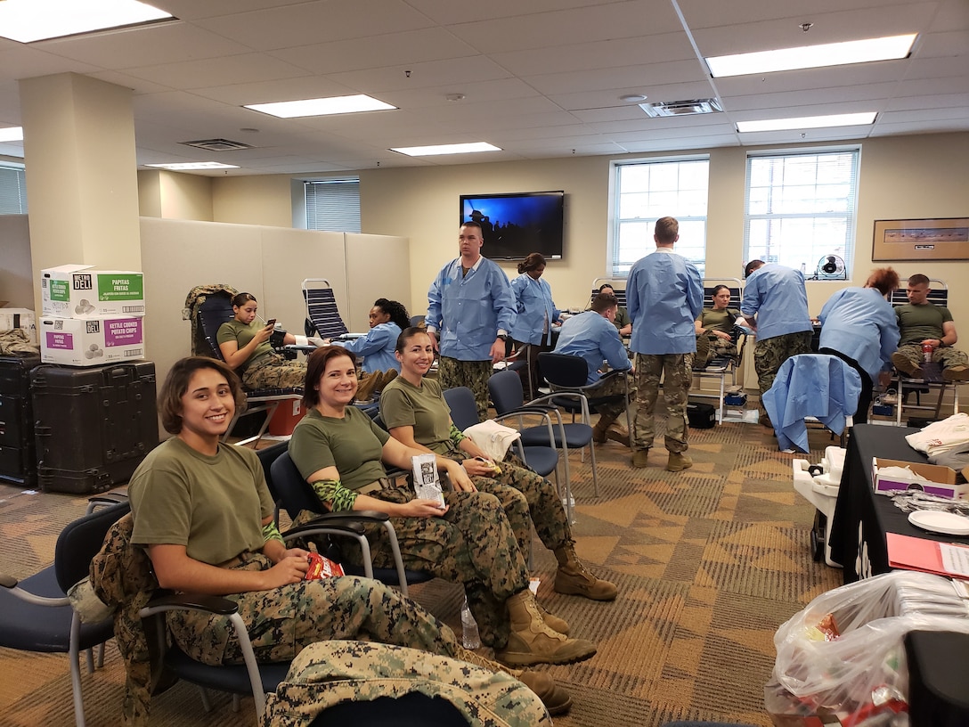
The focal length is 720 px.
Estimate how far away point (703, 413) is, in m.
6.270
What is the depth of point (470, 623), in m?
2.691
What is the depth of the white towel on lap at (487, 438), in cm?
319.3
